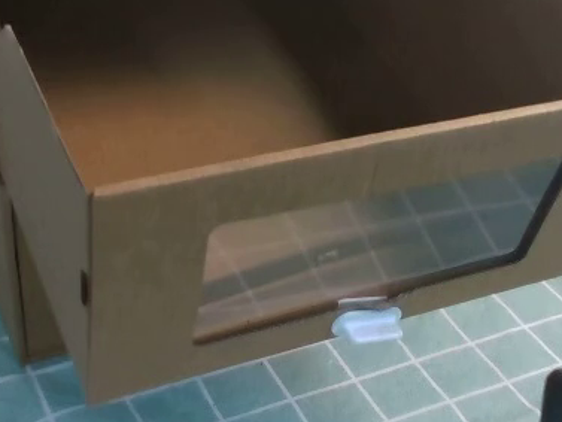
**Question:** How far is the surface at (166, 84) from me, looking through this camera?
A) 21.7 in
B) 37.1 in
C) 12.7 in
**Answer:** A

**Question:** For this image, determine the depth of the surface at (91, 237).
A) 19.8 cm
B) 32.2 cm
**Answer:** B

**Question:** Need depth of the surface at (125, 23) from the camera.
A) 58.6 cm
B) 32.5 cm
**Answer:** A

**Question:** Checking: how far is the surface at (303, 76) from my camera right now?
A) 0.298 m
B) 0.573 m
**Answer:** B

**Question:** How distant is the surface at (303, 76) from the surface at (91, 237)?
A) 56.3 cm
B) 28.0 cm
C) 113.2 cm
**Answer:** B

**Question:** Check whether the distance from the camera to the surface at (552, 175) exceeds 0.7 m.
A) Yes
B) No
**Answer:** B

